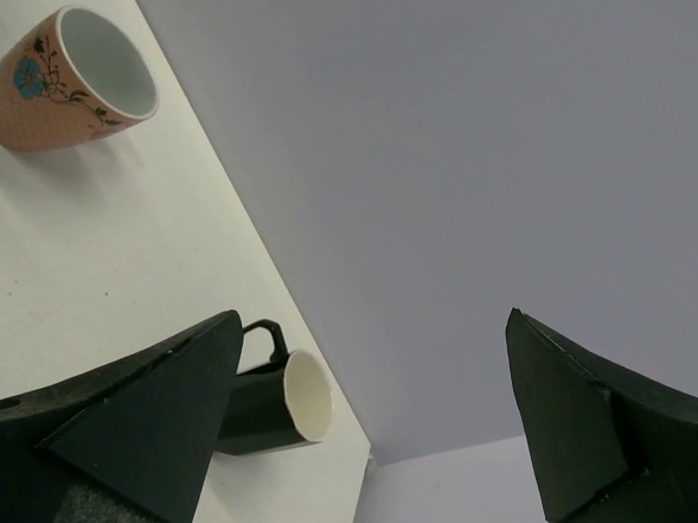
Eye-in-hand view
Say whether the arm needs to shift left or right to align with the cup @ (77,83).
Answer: left
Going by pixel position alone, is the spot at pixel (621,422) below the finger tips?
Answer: yes
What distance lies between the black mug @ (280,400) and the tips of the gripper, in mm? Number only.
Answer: 269
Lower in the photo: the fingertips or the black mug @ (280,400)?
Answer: the black mug @ (280,400)
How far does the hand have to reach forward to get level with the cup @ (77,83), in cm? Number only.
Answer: 19.7
